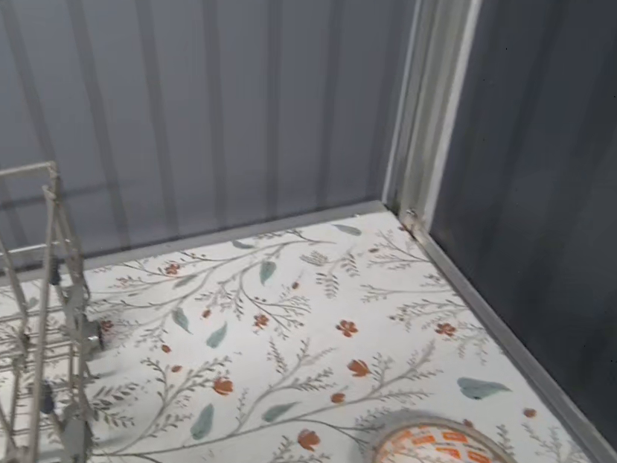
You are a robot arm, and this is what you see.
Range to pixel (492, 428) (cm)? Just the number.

39.2

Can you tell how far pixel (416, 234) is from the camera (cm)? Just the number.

60.3

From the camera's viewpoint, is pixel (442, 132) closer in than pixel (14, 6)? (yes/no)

no

